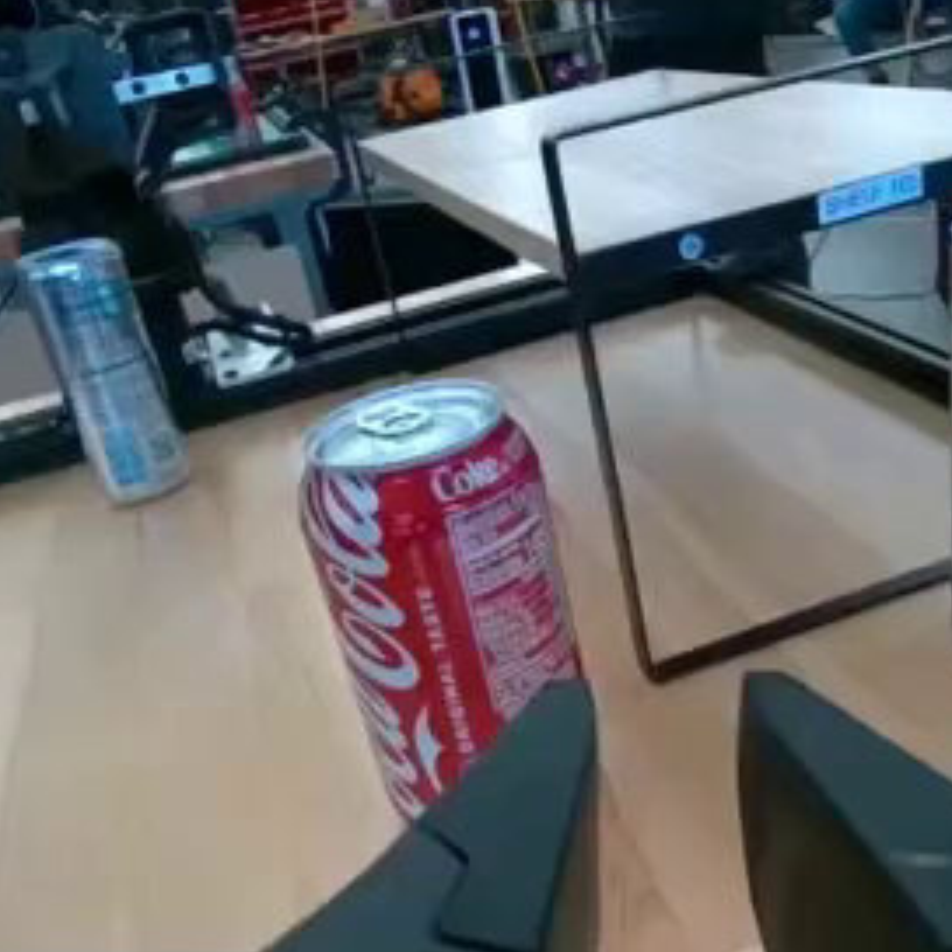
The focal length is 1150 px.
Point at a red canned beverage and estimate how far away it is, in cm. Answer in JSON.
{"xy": [425, 481], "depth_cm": 27.1}
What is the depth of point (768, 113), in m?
0.454
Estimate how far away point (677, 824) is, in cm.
32.3
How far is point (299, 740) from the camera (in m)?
0.394
